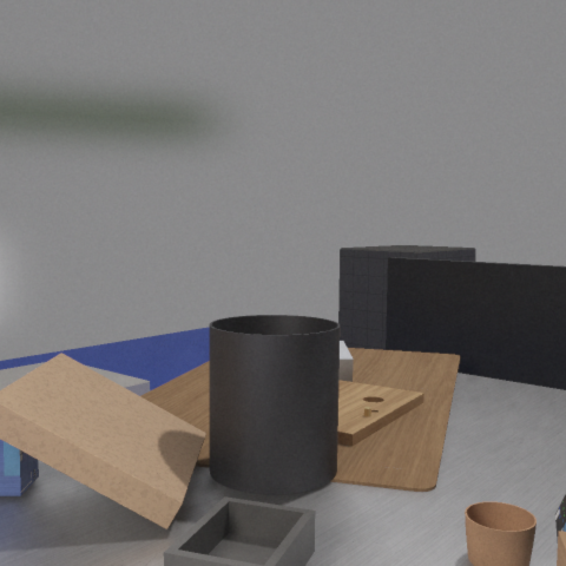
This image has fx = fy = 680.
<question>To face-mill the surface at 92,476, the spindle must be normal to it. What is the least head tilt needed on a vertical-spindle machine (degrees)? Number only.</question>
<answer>90</answer>
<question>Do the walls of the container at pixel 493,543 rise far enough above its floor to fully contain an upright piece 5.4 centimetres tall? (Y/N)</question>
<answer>N.</answer>
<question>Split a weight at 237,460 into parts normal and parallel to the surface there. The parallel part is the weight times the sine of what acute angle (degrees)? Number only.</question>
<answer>90</answer>
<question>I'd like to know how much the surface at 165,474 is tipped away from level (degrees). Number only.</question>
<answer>30</answer>
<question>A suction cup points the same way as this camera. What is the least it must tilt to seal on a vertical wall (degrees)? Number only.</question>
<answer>5</answer>
